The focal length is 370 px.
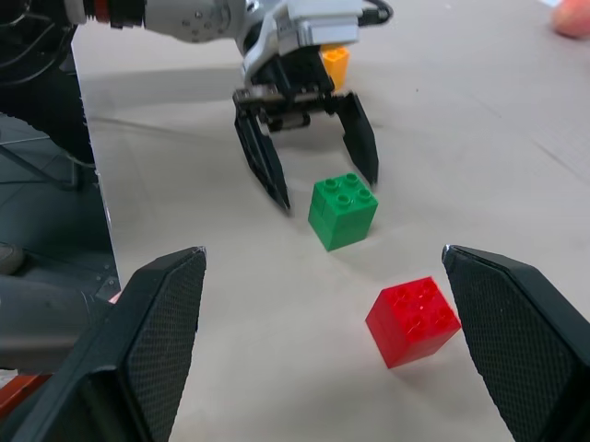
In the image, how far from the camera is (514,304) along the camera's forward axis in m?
0.071

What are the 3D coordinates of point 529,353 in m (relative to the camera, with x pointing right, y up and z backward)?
(0.044, -0.025, -0.067)

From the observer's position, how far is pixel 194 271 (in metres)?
0.090

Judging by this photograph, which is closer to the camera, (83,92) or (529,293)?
(529,293)

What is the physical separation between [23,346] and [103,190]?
221 millimetres

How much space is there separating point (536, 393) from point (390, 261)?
6.80 inches

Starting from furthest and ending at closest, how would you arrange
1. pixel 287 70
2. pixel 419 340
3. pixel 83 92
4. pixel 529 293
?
pixel 83 92
pixel 287 70
pixel 419 340
pixel 529 293

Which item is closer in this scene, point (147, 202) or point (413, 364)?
point (413, 364)

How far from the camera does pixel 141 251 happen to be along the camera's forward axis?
0.229 metres

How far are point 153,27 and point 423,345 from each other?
0.958 feet

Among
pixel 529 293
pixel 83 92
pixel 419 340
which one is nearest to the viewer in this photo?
pixel 529 293

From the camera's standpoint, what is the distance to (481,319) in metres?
0.082

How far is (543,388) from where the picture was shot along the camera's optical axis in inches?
2.49

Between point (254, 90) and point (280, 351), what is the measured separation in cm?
17.2

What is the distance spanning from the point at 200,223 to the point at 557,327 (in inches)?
8.40

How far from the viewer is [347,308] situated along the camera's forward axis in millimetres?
212

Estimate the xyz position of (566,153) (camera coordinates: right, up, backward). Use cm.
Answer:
(25.8, 6.3, -33.7)

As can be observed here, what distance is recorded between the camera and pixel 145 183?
0.269 meters

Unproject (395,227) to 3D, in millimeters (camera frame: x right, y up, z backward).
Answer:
(74, -5, -256)

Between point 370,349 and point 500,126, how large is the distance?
283mm

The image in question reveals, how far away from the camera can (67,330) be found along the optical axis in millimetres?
396

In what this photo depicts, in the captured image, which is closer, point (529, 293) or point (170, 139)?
point (529, 293)

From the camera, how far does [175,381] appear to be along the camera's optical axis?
0.247ft
